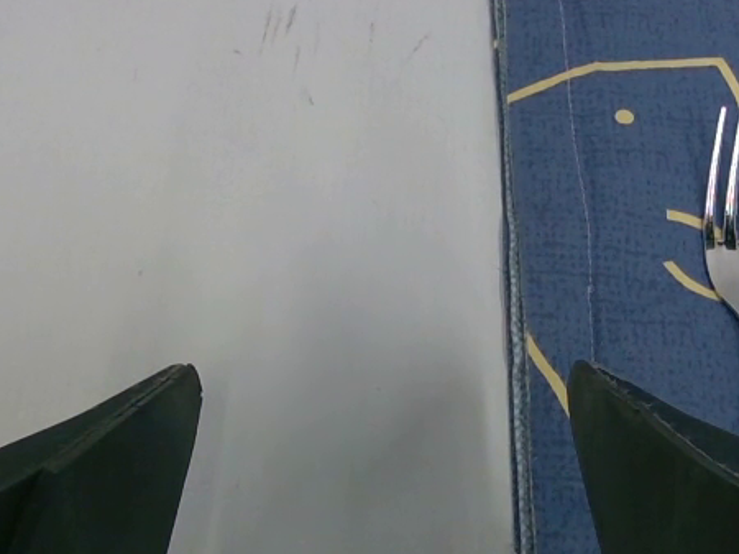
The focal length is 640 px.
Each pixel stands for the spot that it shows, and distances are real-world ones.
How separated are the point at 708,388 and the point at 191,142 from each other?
0.608ft

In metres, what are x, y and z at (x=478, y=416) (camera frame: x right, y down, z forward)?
(0.031, 0.040, 0.183)

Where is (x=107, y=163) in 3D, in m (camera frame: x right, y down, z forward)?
(-0.091, -0.039, 0.224)

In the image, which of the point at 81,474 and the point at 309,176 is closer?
the point at 81,474

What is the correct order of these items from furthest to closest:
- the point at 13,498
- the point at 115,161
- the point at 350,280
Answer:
the point at 115,161
the point at 350,280
the point at 13,498

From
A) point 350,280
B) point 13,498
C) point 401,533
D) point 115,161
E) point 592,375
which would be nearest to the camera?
point 13,498

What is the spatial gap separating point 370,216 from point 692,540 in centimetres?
14.5

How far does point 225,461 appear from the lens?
0.588ft

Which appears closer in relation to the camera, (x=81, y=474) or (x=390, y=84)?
(x=81, y=474)

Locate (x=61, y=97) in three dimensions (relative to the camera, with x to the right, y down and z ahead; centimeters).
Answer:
(-11.3, -6.6, 23.8)

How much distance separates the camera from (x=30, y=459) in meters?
0.089

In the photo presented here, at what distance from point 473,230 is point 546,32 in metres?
0.089

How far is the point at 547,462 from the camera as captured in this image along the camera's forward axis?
0.574 ft

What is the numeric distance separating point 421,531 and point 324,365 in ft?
0.178

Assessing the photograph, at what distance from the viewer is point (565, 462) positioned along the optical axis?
0.175 metres

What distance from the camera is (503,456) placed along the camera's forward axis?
0.178 m

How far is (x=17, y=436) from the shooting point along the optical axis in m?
0.183

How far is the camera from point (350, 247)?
0.683 ft

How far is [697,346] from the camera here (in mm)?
189

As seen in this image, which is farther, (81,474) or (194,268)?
(194,268)

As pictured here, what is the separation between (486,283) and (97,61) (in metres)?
0.168

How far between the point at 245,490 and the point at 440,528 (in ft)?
0.179

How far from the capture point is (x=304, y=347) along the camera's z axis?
194 mm
